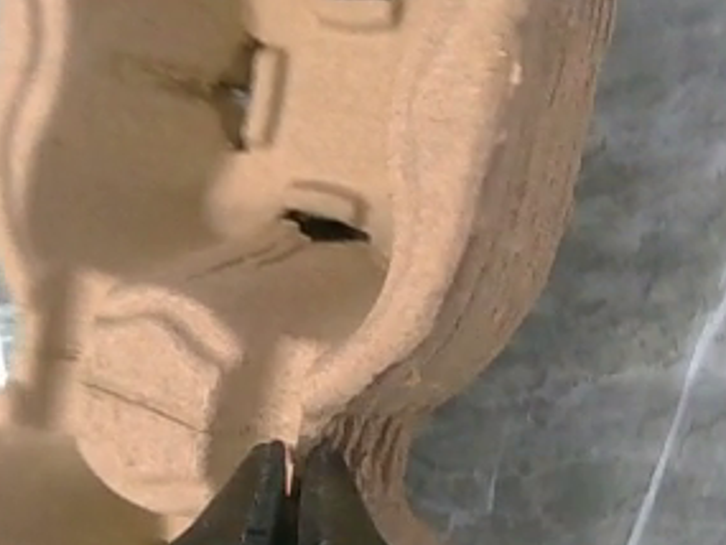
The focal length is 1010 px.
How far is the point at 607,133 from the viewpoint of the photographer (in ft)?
0.693

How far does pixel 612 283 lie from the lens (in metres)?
0.211

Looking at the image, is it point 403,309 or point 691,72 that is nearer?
point 403,309

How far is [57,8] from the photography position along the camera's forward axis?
0.583 ft

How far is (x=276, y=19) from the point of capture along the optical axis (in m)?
0.195

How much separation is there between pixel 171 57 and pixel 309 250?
4.6 cm

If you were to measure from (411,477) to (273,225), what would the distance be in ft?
0.230

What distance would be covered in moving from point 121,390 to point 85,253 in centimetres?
3.4

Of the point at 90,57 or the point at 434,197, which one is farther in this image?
the point at 90,57

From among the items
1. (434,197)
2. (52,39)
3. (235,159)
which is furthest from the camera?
(235,159)

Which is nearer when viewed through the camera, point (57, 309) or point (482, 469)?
point (57, 309)

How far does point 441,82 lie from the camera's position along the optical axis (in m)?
0.134

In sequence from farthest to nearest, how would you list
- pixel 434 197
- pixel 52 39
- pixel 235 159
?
pixel 235 159 > pixel 52 39 > pixel 434 197

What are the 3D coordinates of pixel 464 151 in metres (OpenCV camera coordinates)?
(0.013, -0.016, 0.133)

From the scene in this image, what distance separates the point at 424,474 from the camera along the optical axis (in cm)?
22.4

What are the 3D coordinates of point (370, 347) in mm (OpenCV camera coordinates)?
(1, 11, 139)

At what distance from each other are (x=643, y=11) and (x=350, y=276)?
8.5 cm

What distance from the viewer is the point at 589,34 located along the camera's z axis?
0.153 meters

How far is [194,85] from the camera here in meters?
0.198

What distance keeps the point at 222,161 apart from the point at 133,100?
0.022 metres

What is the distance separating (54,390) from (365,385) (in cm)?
7.1

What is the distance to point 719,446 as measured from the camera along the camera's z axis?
205mm

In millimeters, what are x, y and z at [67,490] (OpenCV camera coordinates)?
(-55, 41, 183)
